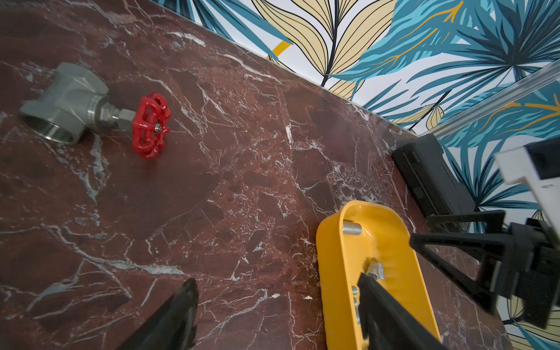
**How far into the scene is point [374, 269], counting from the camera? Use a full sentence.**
The estimated depth of point [374, 269] from the camera is 0.318 meters.

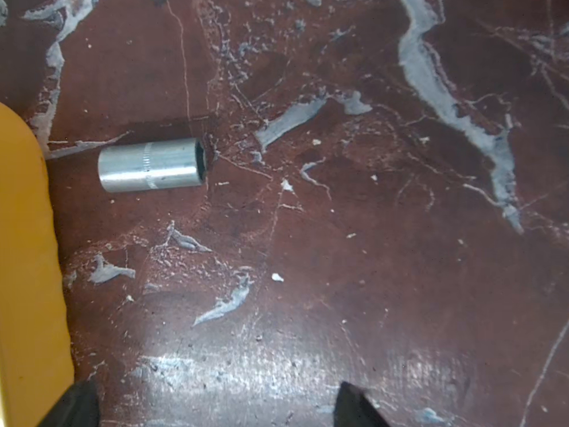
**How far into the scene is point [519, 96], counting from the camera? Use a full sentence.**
The estimated depth of point [519, 96] from the camera is 0.172 meters.

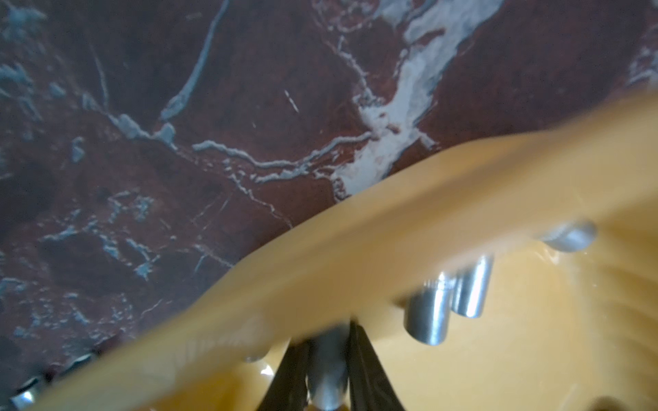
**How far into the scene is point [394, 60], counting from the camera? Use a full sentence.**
The estimated depth of point [394, 60] from the camera is 0.073 meters.

